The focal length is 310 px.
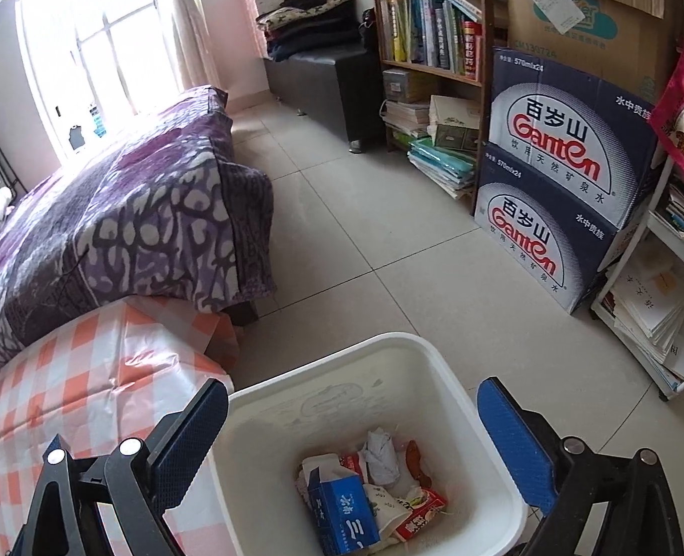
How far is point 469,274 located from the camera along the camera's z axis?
0.653 m

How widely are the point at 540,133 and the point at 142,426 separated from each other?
749 mm

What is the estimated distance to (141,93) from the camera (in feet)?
5.490

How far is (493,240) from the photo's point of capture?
715 millimetres

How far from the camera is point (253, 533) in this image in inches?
7.43

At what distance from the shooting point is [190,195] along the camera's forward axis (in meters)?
0.407

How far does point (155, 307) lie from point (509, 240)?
74.3cm

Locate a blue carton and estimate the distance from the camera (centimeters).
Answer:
(342, 513), 30.6 centimeters

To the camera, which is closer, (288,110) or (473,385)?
(473,385)

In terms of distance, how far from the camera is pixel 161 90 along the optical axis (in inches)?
68.27

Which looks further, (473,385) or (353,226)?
(353,226)

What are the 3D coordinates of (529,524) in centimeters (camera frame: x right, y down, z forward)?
(29.5, 38.6, 30.0)

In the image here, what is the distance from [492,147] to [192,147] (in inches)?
24.29

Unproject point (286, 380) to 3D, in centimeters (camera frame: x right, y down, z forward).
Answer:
(-5.0, 9.1, 26.4)

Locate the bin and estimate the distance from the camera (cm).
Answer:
[334, 401], 31.7 cm

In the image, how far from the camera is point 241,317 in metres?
0.611

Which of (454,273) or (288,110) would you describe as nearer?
(454,273)

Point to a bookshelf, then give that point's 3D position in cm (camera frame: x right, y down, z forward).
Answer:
[430,35], at (23.5, -68.8, 64.3)

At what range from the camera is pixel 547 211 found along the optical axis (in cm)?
50.4

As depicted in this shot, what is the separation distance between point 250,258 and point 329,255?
301 millimetres
